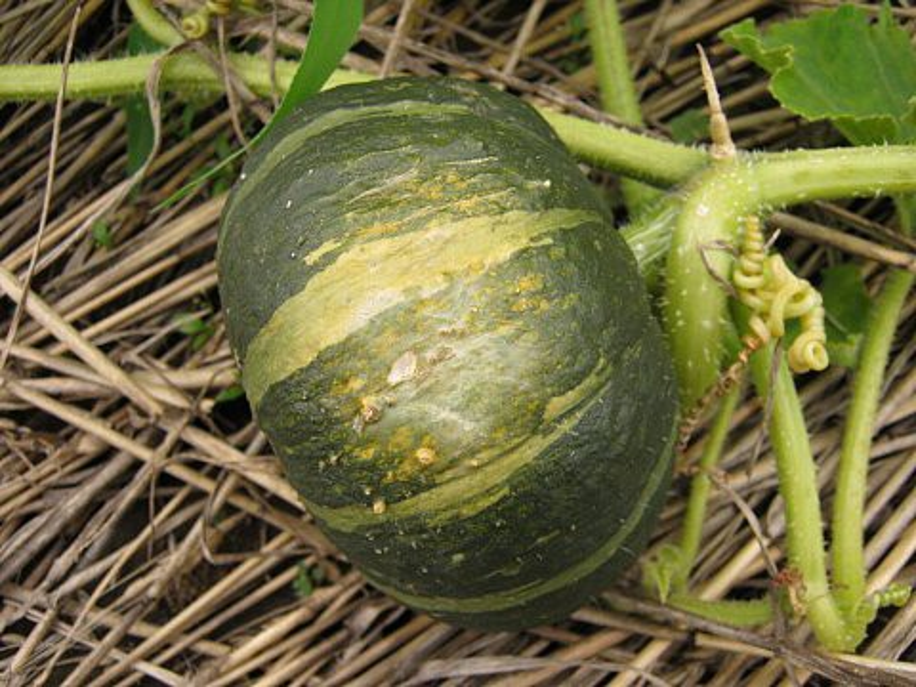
Question: The curled tendril at [779, 300] is bigger or the kabocha squash at [447, 350] is bigger?
Answer: The kabocha squash is physically larger.

Question: What is the distance between the kabocha squash at [447, 350] and the curled tendril at [779, 300], measured point to point?
Answer: approx 11.3 centimeters

Question: What would you say the width of the curled tendril at [779, 300] is?
Answer: About 2.3 centimeters, judging by the image.

